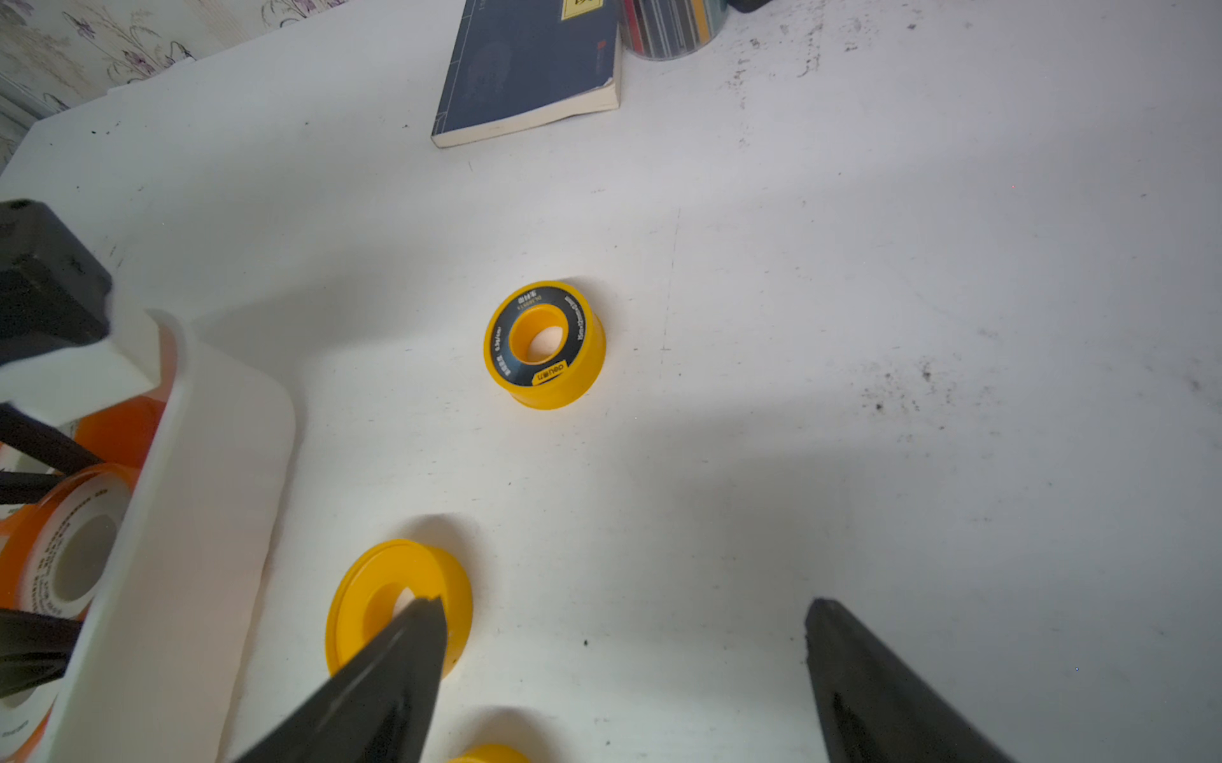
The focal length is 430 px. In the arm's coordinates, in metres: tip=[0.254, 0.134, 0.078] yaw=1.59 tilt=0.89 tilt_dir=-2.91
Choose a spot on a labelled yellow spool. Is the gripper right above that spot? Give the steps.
Labelled yellow spool: pixel (541, 372)
Where the gripper would land: (666, 603)
Offset right in the image ≈ -0.049 m
Offset up in the image ≈ 0.086 m
Image right, in the arm's axes = (cos(yaw), sin(yaw)) = (cos(1.59), sin(1.59)) = (-0.019, 1.000)
Image up, in the arm's axes = (-sin(yaw), cos(yaw)) = (-1.000, -0.019)
Move = offset right * image right + offset up * image up = -0.049 * (-0.019, 1.000) + 0.086 * (-1.000, -0.019) = (-0.085, -0.051) m
Target = tip + move = (0.254, 0.134) + (-0.085, -0.051) = (0.169, 0.083) m
Length of the move = sqrt((-0.085)^2 + (-0.051)^2) = 0.099 m
Lined up (within 0.02 m)? 0.099 >= 0.02, so no
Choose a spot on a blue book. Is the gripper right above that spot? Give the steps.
Blue book: pixel (532, 72)
Where the gripper would land: (666, 603)
Offset right in the image ≈ -0.075 m
Offset up in the image ≈ 0.293 m
Image right, in the arm's axes = (cos(yaw), sin(yaw)) = (cos(1.59), sin(1.59)) = (-0.019, 1.000)
Image up, in the arm's axes = (-sin(yaw), cos(yaw)) = (-1.000, -0.019)
Move = offset right * image right + offset up * image up = -0.075 * (-0.019, 1.000) + 0.293 * (-1.000, -0.019) = (-0.292, -0.081) m
Target = tip + move = (0.254, 0.134) + (-0.292, -0.081) = (-0.038, 0.053) m
Length of the move = sqrt((-0.292)^2 + (-0.081)^2) = 0.303 m
Lined up (within 0.02 m)? 0.303 >= 0.02, so no
